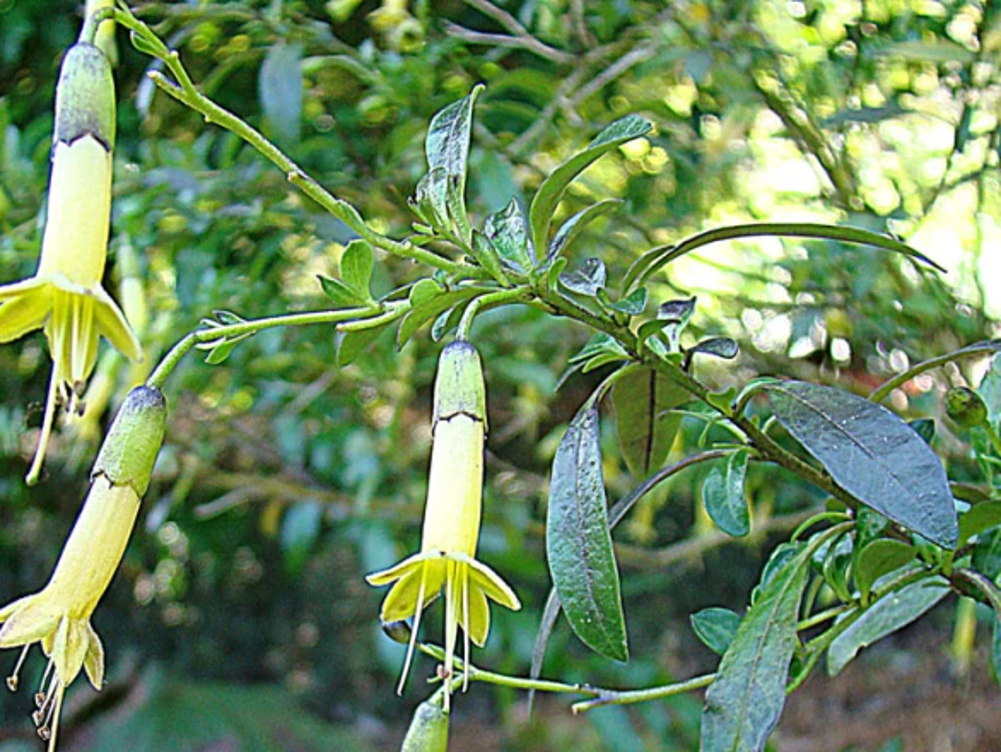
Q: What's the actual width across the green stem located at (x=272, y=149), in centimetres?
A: 0.2 cm
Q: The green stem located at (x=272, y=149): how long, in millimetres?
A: 52 mm
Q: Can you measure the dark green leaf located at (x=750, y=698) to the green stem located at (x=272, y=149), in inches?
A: 3.5 in
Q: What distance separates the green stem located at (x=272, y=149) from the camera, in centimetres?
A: 20.6 cm
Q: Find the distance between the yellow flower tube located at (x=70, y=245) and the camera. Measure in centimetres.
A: 22.5 cm
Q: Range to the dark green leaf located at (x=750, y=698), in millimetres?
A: 221 mm
